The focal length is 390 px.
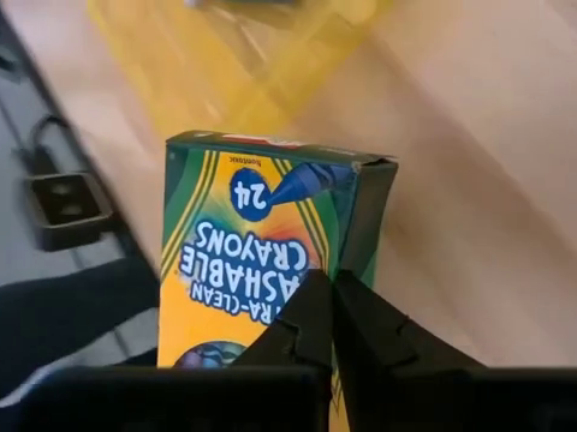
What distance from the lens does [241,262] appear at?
0.382 ft

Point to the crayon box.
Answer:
(265,245)

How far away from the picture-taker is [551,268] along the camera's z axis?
132 millimetres

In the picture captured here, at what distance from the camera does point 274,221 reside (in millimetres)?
110

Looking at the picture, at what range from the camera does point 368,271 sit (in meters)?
0.13

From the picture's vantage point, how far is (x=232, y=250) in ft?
0.39

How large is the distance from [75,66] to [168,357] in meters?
0.26

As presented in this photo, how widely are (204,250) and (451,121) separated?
0.10 metres

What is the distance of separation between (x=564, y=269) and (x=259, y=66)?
0.15 meters

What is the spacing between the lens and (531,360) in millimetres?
139

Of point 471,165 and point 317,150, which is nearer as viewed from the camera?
point 317,150

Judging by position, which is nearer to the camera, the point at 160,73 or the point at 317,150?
the point at 317,150

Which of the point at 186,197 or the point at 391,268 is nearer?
the point at 186,197

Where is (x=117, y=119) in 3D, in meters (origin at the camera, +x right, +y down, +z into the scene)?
(-0.119, -0.067, 0.274)

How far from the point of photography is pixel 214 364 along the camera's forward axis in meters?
0.12

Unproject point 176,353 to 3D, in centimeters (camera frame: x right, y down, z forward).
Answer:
(-3.8, 4.7, 13.3)

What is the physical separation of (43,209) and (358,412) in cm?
25.3

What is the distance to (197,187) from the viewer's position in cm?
12.2
